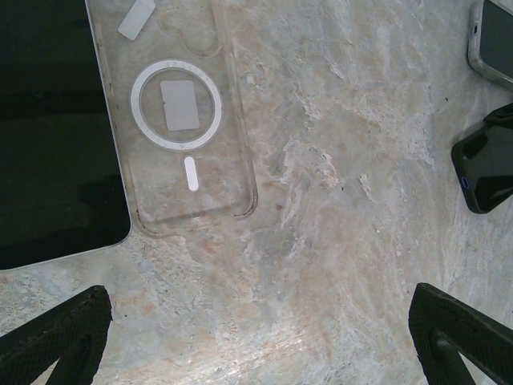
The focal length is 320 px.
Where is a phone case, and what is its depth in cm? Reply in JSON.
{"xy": [182, 42], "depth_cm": 19.4}
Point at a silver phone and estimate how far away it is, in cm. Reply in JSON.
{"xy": [490, 34], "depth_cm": 30.3}
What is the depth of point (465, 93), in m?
0.303
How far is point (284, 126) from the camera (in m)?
0.222
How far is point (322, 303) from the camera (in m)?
0.231
